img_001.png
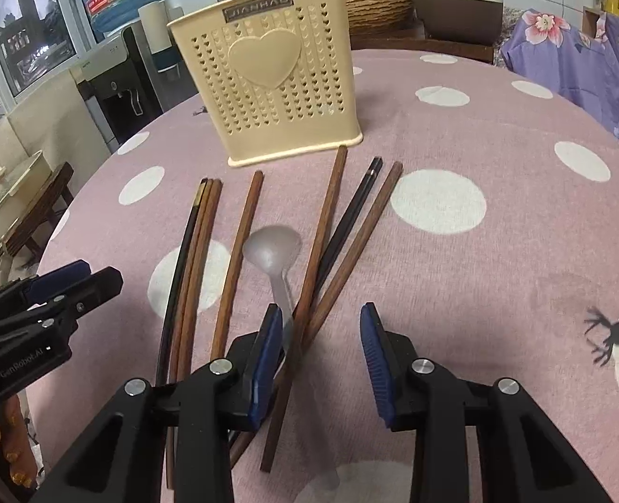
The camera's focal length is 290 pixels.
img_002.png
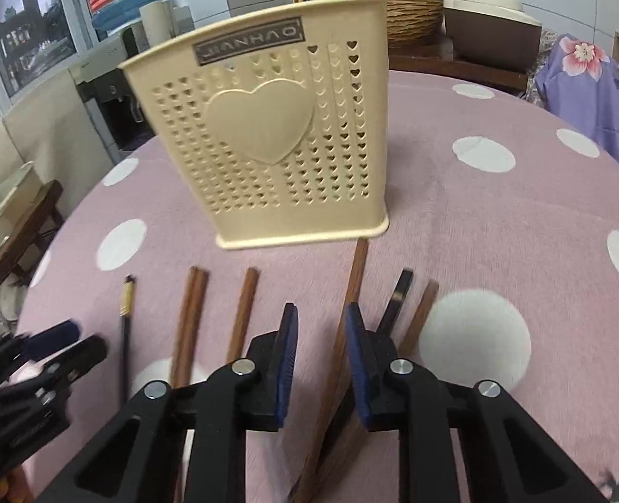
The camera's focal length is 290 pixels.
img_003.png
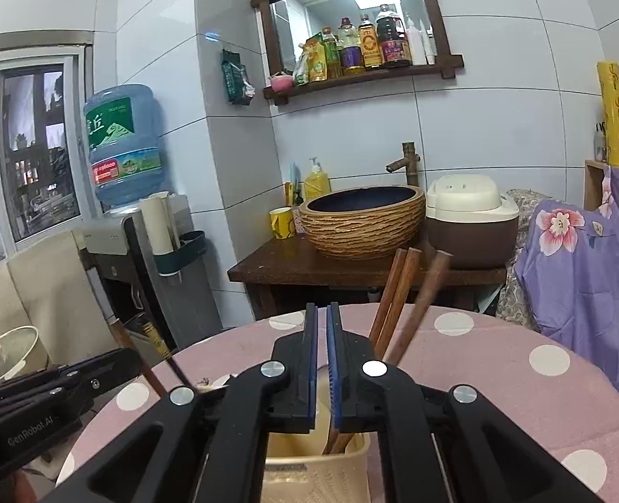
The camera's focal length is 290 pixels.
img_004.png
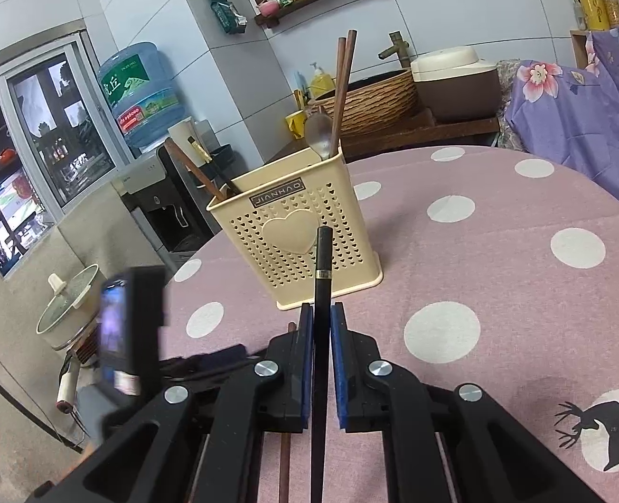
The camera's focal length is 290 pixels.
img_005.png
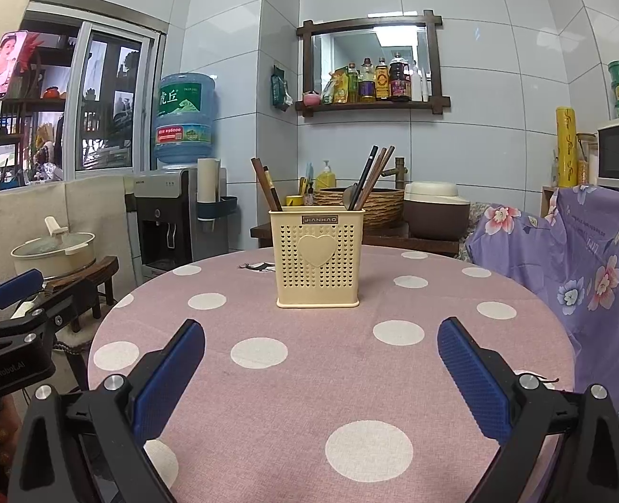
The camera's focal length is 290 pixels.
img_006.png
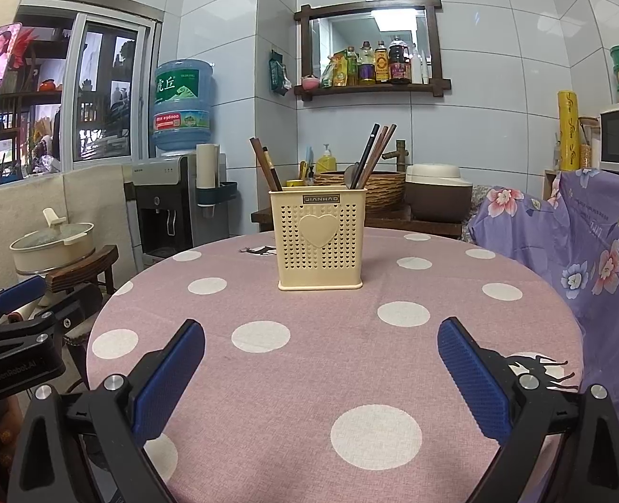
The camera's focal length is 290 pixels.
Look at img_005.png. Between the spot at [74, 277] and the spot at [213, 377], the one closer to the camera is the spot at [213, 377].
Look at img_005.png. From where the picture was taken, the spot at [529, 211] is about 1125 millimetres away.
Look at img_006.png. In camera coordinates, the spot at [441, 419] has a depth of 196 millimetres.
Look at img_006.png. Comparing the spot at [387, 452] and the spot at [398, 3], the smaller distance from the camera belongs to the spot at [387, 452].
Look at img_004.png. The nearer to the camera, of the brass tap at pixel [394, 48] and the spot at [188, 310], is the spot at [188, 310].
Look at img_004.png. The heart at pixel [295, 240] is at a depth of 292 millimetres.
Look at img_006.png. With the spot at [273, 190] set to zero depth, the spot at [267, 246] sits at 257 millimetres.
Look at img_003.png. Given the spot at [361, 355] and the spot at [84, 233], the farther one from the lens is the spot at [84, 233].
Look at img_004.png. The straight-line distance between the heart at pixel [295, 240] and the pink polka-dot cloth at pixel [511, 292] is 222 millimetres.
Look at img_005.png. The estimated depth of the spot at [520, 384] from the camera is 62 millimetres.
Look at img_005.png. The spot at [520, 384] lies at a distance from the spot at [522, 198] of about 1470 millimetres.
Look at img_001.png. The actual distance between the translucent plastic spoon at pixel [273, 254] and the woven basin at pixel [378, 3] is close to 767 millimetres.
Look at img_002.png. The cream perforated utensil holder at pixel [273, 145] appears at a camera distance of 151 millimetres.
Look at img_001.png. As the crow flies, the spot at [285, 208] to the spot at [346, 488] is 187 millimetres.
